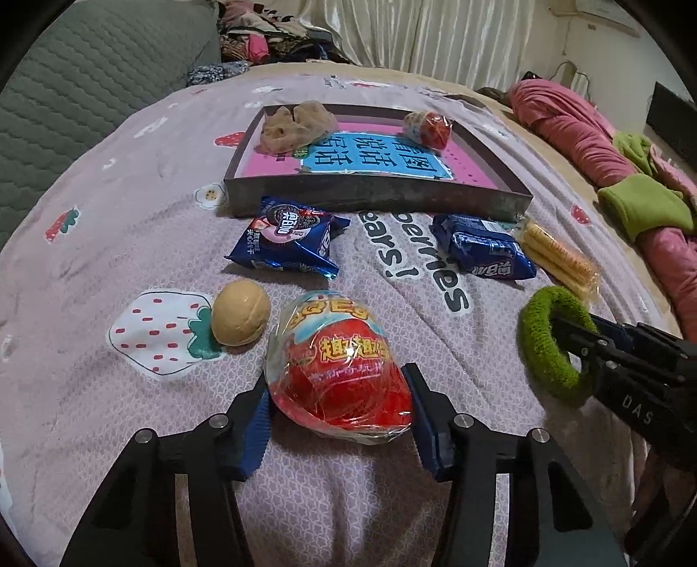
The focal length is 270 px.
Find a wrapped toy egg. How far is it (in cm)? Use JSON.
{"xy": [340, 362], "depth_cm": 8.5}
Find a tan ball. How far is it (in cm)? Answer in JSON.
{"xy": [240, 319], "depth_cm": 12.1}
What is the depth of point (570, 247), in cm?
21.3
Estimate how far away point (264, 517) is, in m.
0.079
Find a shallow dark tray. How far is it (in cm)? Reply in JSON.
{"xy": [375, 196], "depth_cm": 21.4}
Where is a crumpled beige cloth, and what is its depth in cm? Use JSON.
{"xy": [296, 124], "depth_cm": 25.5}
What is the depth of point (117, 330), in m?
0.109
